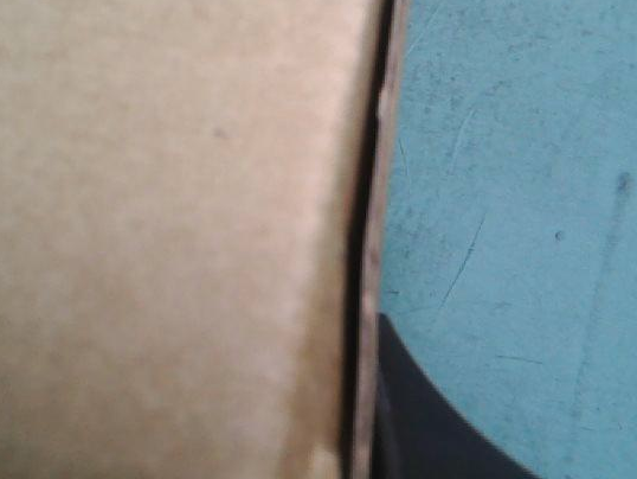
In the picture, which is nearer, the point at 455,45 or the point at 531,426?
the point at 531,426

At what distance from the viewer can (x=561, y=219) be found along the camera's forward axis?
0.812 ft

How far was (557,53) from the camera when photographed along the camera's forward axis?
0.267m

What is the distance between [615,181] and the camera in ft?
0.820

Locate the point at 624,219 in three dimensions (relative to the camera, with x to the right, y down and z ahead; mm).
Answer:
(129, -8, 246)

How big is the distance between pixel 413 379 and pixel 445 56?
0.697 ft

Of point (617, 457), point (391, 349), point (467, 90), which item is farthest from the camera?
point (467, 90)

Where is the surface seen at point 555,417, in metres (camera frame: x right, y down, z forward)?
(0.091, 0.068, 0.230)

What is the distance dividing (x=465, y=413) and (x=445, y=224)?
2.99 inches

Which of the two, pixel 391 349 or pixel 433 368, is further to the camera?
pixel 433 368

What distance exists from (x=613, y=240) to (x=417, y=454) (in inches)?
8.09

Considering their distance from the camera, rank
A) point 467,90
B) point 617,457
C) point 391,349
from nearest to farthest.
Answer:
point 391,349 → point 617,457 → point 467,90

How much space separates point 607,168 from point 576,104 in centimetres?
3.3

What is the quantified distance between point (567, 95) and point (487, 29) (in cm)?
4.9

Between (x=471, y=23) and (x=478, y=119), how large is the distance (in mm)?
50

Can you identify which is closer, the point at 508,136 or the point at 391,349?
the point at 391,349

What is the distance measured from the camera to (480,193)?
25.3 cm

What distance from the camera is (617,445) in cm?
22.6

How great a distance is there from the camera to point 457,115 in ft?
0.860

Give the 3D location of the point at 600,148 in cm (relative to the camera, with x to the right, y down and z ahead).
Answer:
(12.4, -4.0, 25.4)

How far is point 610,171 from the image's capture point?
251 mm

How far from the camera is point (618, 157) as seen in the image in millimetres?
253

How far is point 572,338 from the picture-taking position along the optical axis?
23.6 cm
